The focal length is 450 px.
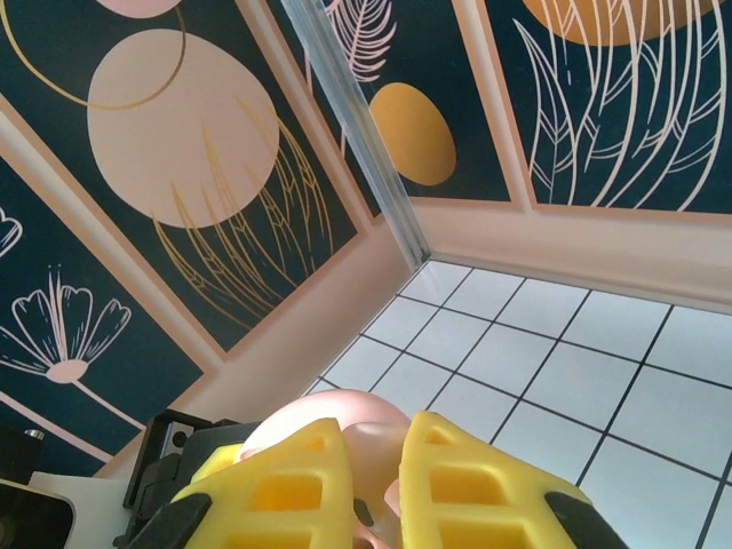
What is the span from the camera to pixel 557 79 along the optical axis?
0.501 m

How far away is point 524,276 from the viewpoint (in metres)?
0.706

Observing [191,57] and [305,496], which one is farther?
[191,57]

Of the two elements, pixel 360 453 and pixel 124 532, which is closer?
pixel 360 453

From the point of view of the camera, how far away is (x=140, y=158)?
572mm

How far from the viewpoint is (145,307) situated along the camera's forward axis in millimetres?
608

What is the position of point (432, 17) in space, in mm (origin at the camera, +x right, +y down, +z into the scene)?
(83, -323, 553)

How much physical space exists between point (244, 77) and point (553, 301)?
21.35 inches

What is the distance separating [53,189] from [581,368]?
656 millimetres

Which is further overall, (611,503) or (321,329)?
(321,329)

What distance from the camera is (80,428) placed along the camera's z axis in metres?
0.580

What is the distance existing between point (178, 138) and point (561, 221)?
0.534m

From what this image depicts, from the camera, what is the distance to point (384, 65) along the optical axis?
65.8 centimetres

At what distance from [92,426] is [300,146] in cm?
49.4

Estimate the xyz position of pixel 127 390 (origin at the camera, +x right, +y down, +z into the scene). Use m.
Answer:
(-0.324, 0.151, 0.610)

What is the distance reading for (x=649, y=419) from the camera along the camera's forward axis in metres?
0.461

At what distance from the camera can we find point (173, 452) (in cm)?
16.1
